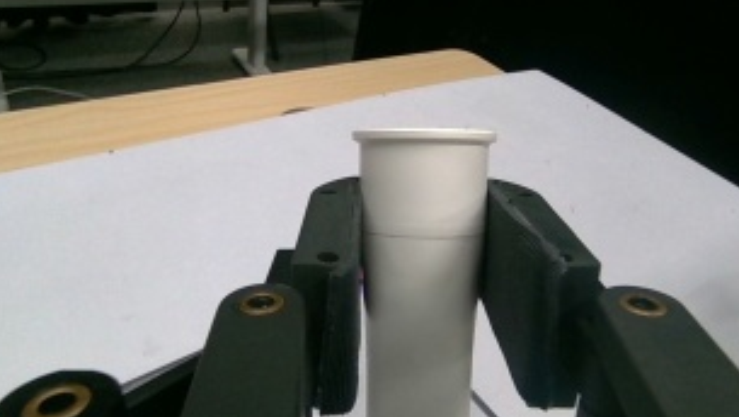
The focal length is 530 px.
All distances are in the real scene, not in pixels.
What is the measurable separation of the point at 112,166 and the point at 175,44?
175.4 cm

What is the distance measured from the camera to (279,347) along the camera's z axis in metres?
0.065

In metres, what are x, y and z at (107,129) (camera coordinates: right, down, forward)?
(-0.178, -0.054, 0.365)

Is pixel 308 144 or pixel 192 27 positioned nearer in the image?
pixel 308 144

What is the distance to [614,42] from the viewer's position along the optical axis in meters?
0.852

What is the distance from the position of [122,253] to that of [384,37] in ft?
3.850

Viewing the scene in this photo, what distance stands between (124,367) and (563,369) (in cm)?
18.3

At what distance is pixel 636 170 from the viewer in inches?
15.42

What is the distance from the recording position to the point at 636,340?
65mm

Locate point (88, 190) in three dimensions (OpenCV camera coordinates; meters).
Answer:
(-0.150, -0.010, 0.285)

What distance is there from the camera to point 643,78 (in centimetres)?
82.2

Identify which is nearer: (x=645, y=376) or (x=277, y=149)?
(x=645, y=376)

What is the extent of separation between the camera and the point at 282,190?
30.9 cm

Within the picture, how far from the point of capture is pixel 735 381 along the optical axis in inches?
2.30

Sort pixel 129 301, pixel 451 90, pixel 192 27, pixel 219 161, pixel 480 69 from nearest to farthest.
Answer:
pixel 129 301 < pixel 219 161 < pixel 451 90 < pixel 480 69 < pixel 192 27

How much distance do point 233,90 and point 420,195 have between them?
36.3cm

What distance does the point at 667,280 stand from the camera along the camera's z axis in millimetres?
300

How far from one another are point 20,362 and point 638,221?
34.5cm

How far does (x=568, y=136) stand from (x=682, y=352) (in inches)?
14.89

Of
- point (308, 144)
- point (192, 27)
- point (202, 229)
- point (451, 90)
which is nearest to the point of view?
point (202, 229)

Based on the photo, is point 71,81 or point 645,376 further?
point 71,81

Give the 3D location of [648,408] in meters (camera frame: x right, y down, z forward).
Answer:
(0.031, 0.022, 0.057)

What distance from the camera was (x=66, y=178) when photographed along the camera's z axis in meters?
0.290
